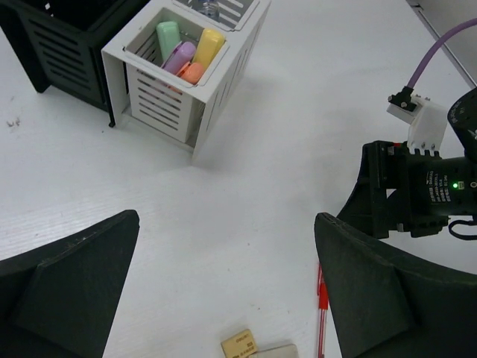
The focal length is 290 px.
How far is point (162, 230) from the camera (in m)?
0.333
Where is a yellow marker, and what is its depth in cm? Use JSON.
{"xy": [212, 40], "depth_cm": 28.9}
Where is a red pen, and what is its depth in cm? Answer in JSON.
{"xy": [322, 309], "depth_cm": 34.0}
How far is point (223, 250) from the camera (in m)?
0.341
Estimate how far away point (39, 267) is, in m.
0.077
